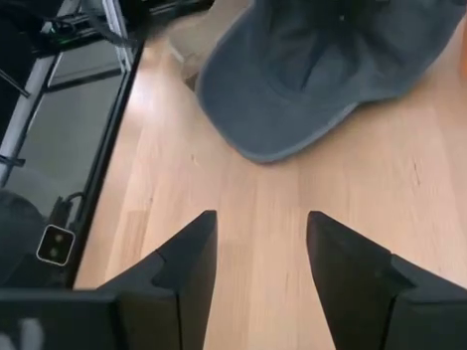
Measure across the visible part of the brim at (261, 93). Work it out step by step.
Real size ≈ 15.4 cm
Opposite edges: (215, 49), (312, 141)
Size in pixels = √((312 − 215)² + (141 − 49)²) = 134 px
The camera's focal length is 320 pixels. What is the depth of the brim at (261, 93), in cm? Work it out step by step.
Distance from the camera = focal length × real size / size in pixels = 320 × 15.4 / 134 = 36.8 cm
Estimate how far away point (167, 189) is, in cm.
41.6
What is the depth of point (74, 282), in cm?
40.5
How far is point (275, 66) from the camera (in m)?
0.39
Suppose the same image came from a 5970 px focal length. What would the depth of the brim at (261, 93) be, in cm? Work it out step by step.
Distance from the camera = focal length × real size / size in pixels = 5970 × 15.4 / 134 = 686.1 cm
